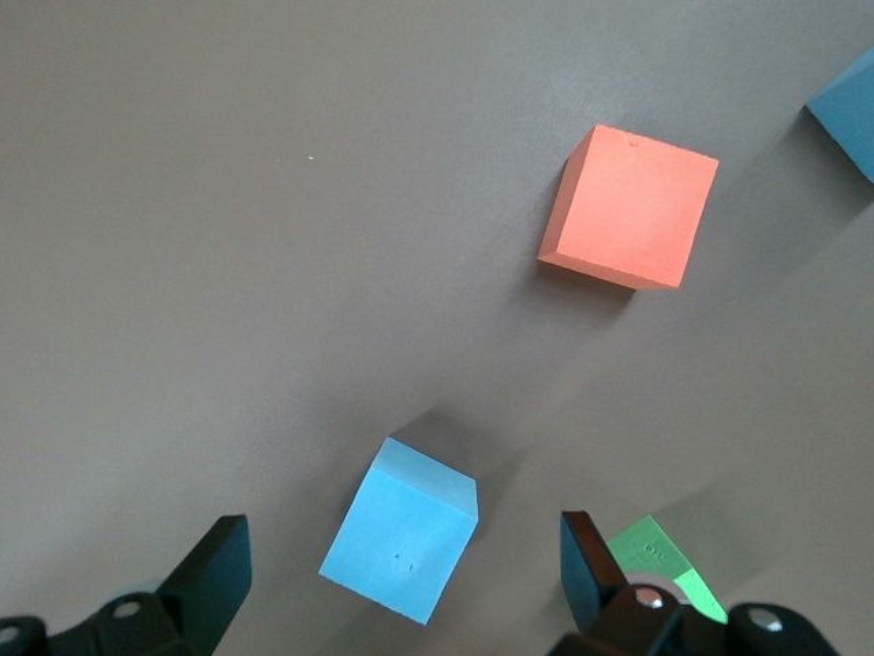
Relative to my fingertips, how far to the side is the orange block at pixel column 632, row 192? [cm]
right: 10.0 centimetres
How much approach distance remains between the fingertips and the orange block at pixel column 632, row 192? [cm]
9.0 centimetres
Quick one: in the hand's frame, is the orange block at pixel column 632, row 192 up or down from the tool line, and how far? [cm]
up: 11.3 centimetres
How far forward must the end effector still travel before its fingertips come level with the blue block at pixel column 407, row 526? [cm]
8.8 centimetres
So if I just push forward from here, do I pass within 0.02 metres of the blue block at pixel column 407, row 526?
no
